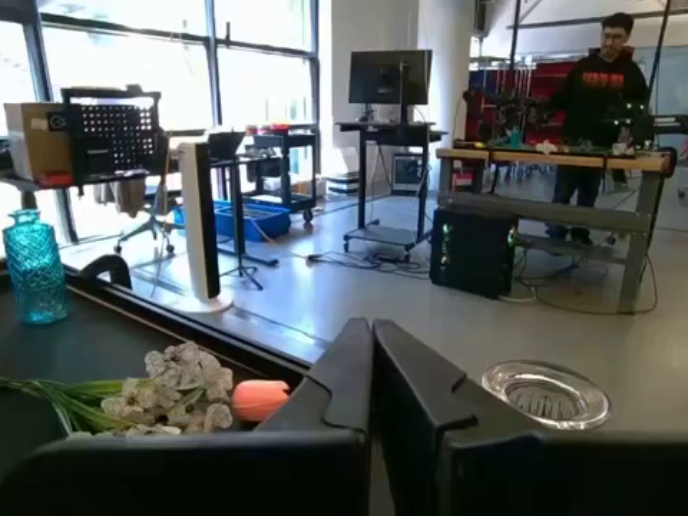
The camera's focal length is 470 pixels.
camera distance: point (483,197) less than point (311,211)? yes
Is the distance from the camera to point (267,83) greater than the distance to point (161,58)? yes
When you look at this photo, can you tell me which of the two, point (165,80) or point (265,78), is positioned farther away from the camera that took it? point (265,78)
